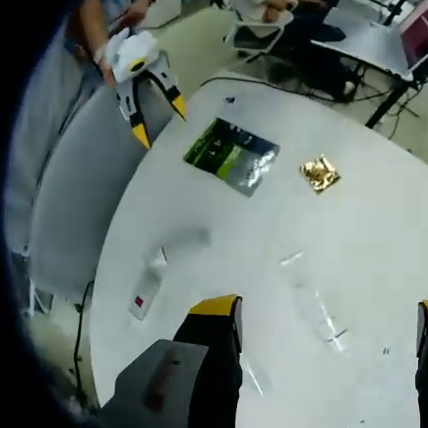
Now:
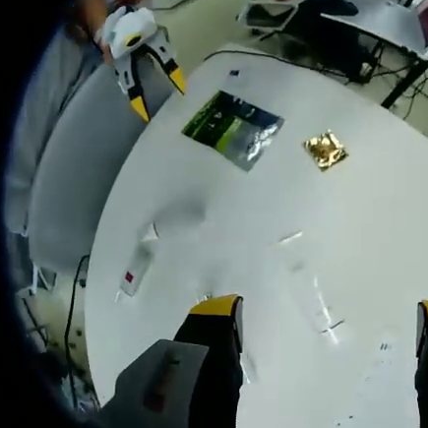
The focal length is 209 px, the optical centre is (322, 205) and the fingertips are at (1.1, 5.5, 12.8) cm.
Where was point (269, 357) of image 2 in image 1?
[277, 366]
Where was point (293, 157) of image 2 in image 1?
[291, 182]
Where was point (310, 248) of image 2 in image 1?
[311, 265]
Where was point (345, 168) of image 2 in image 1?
[340, 190]
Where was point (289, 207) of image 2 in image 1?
[290, 228]
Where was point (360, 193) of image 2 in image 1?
[354, 212]
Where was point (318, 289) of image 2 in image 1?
[320, 299]
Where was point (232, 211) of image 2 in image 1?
[236, 234]
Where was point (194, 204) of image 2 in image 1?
[199, 229]
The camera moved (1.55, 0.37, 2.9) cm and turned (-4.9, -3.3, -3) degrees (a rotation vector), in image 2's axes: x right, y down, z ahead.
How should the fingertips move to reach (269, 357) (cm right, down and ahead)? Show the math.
In image 1: (277, 366)
Lens distortion: too large to triangulate
Estimated depth ≈ 26.5 cm
Right of the camera ≈ -8.7 cm
Down from the camera ≈ 24.7 cm
From the fingertips = (right, down, depth) - fingertips = (-8.7, 24.7, 26.5) - (1.1, 5.5, 12.8) = (-9.8, 19.2, 13.7) cm
Between the fingers? no
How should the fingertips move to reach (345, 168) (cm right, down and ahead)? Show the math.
In image 1: (340, 190)
Lens distortion: small
Without the rotation = (340, 190) rotated by (4.9, 3.3, 3) degrees = (354, 173)
Parallax in x = 354 - 345 = 9 px, too small to triangulate
Estimated depth ≈ 36.6 cm
Right of the camera = (x - centre x) × depth / focal length = (345 - 322) × 36.6 / 209 = 4.0 cm
Down from the camera = (y - centre y) × depth / focal length = (168 - 205) × 36.6 / 209 = -6.5 cm
From the fingertips = (right, down, depth) - fingertips = (4.0, -6.5, 36.6) - (1.1, 5.5, 12.8) = (2.9, -12.0, 23.8) cm
Between the fingers? no
